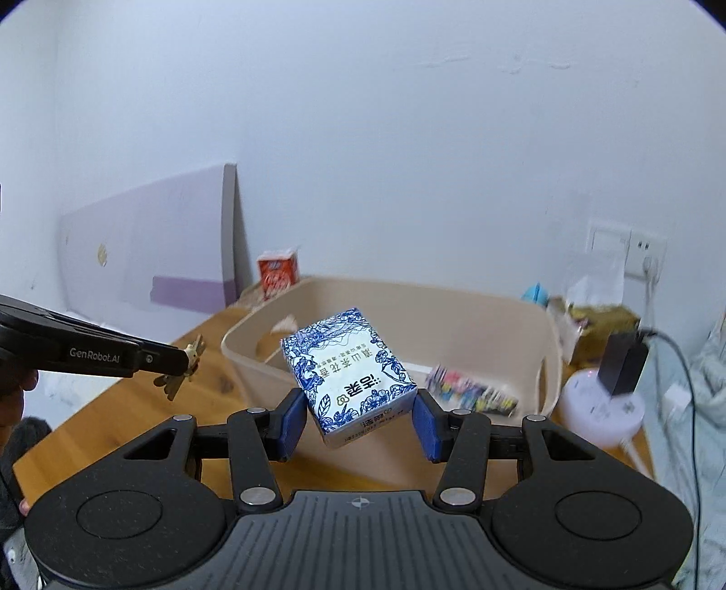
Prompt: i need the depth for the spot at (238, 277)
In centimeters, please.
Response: Depth: 87 centimeters.

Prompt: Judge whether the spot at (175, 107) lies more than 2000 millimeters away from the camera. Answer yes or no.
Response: no

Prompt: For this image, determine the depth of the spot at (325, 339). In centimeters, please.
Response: Roughly 15 centimeters from the viewpoint.

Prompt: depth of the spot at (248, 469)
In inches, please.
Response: Around 3 inches.

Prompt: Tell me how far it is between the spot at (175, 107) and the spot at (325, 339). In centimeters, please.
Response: Best guess: 98 centimeters.

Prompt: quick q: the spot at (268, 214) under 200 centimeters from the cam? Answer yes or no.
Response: yes

